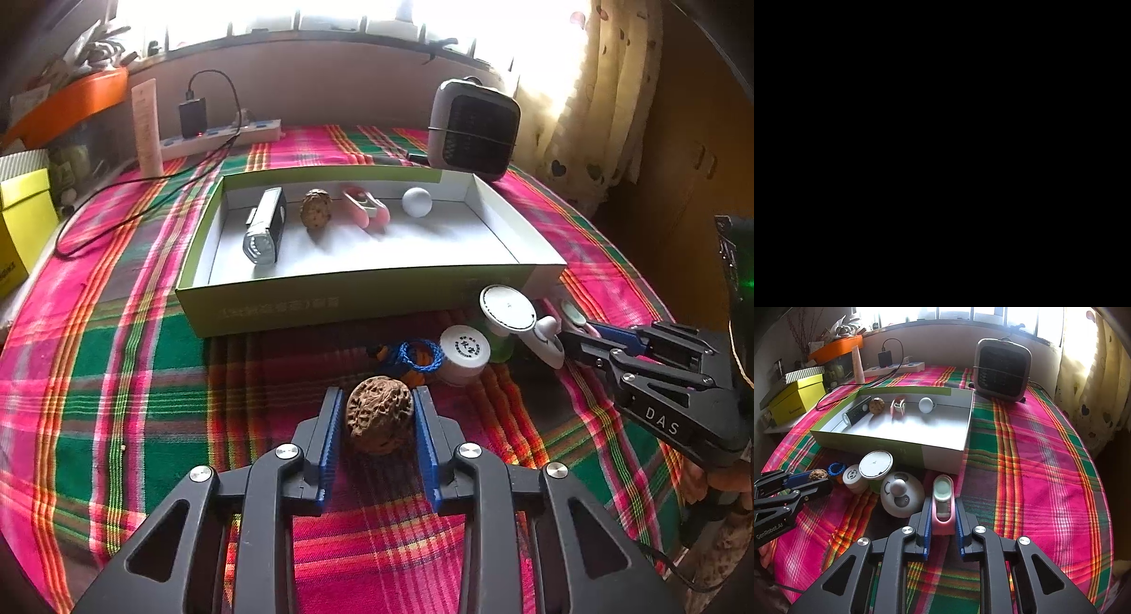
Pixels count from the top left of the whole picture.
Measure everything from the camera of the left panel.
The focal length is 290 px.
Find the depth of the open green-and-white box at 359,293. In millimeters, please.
about 144 millimeters
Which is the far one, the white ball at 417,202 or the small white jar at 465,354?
the white ball
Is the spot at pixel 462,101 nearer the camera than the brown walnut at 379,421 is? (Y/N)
N
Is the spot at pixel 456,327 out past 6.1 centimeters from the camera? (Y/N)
Y
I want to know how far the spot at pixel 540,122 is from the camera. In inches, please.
about 22.1 inches
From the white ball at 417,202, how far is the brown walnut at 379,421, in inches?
about 7.6 inches
